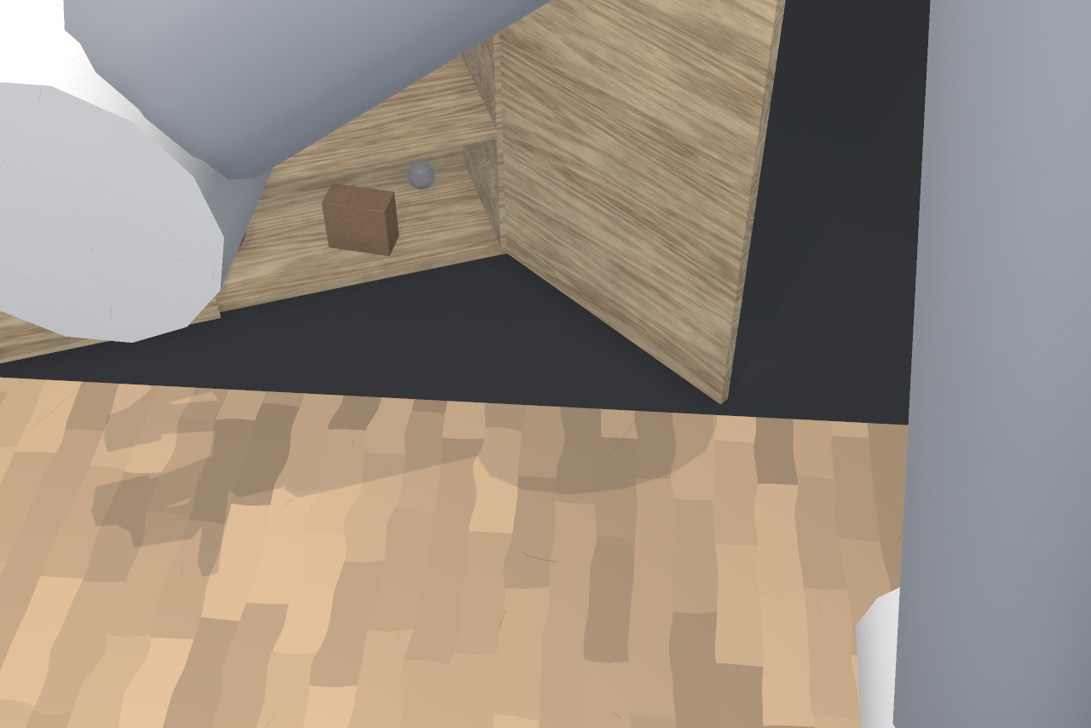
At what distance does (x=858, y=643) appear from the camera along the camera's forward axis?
19.10 inches

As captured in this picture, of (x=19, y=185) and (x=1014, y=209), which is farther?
(x=19, y=185)

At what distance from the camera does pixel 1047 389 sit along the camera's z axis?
280 millimetres

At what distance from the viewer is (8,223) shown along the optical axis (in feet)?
1.14

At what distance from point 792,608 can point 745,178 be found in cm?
82.5

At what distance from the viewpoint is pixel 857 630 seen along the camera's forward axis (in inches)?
19.26

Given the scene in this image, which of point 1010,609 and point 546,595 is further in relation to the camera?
point 546,595

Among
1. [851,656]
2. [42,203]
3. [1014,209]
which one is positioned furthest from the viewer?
[851,656]

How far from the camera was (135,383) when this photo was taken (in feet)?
5.62

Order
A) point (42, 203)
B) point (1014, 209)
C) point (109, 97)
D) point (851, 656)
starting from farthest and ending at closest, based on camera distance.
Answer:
point (851, 656) → point (42, 203) → point (109, 97) → point (1014, 209)

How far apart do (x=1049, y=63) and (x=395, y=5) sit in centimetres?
12.9

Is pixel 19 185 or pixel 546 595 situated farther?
pixel 546 595

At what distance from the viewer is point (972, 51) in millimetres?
239

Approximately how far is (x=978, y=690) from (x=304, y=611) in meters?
0.39

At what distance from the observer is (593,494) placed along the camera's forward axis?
2.372 ft

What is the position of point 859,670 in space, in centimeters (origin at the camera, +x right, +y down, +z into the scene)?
(11.5, 11.2, 47.8)

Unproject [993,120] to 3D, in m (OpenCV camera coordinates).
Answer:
(0.084, -0.046, 0.244)

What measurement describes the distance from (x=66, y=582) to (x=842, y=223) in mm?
1463

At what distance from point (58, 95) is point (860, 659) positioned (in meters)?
0.34

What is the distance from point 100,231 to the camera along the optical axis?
344mm

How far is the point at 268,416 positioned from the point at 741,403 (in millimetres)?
1010

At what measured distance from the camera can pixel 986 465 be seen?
0.30 m

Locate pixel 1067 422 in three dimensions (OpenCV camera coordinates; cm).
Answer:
(11.4, 1.3, 28.4)
